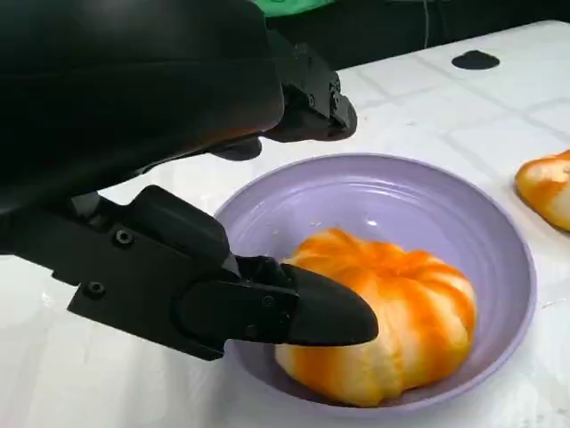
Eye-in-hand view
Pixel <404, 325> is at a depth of 14 cm.
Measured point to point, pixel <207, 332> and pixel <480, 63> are 49 cm apart.
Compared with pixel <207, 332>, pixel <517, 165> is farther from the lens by 19 cm.
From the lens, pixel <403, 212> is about 26 cm away.
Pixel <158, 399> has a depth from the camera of 19 cm.
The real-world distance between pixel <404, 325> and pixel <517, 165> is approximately 22 cm.
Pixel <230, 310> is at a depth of 9 cm.
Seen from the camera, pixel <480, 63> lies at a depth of 44 cm.
